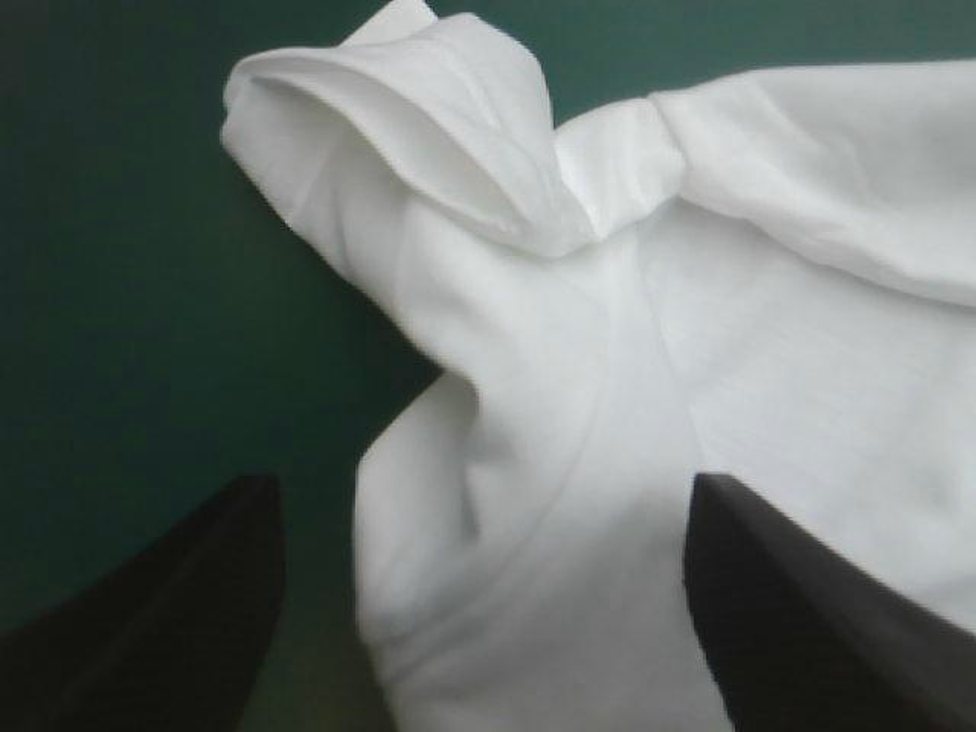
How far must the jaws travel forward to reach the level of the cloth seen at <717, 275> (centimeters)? 7.2 centimeters.
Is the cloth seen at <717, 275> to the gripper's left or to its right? Right.
